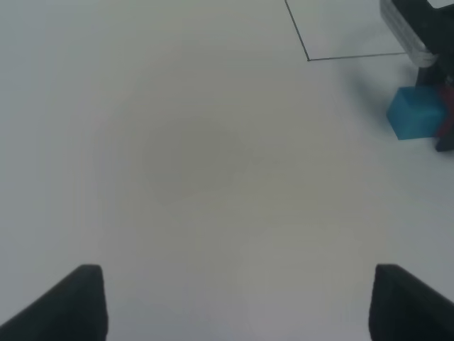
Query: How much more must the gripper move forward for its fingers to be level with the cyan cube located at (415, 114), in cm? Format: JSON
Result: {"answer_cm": 32}
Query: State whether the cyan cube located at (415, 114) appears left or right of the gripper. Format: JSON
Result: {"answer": "right"}
